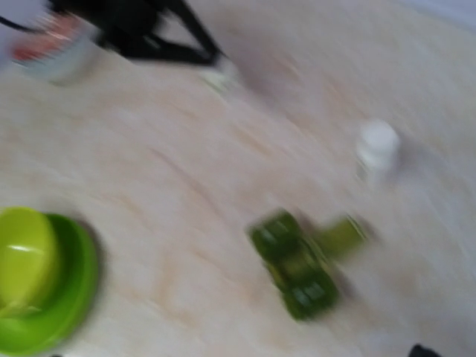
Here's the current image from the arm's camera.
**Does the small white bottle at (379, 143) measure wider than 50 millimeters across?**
No.

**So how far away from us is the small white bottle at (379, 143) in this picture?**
~301 millimeters.

